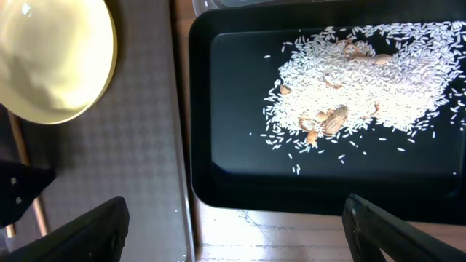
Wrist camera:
- Which way is the white bowl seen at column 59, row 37 from the hand, and how far along each of the hand's axes in cm? Round it. Say it as you would aloud.
- Twenty-one centimetres left, six centimetres up and twenty-three centimetres forward
- Please report the distance between the lens and the black tray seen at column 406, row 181. Give it in cm. Round it. Say it as you would aloud.
- Twenty-three centimetres
- how far sideways is the black tray from the tool tip
Give it in cm. Round it. Say it as you would aloud.
- Eighteen centimetres right
